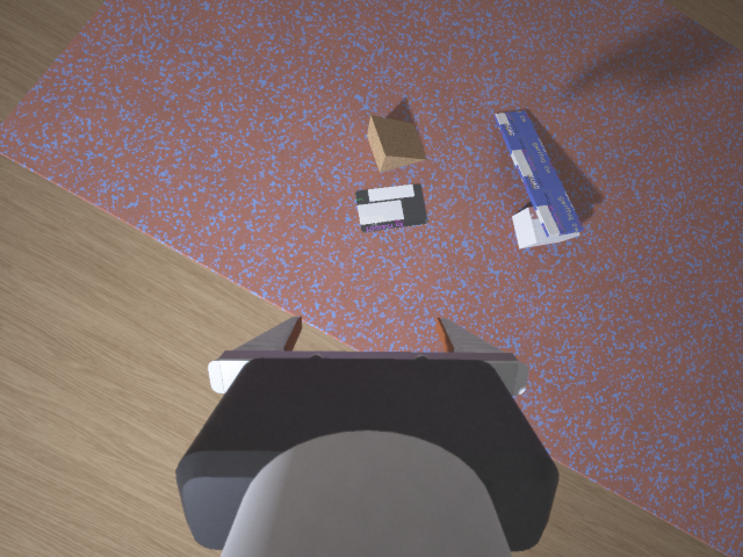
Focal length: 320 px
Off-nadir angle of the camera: 9°
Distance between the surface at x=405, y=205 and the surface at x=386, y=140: 8.0 cm
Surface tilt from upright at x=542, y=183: 76°
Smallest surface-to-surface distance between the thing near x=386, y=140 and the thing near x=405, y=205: 2.1 cm
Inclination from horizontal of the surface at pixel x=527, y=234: 90°
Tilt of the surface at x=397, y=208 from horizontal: 0°
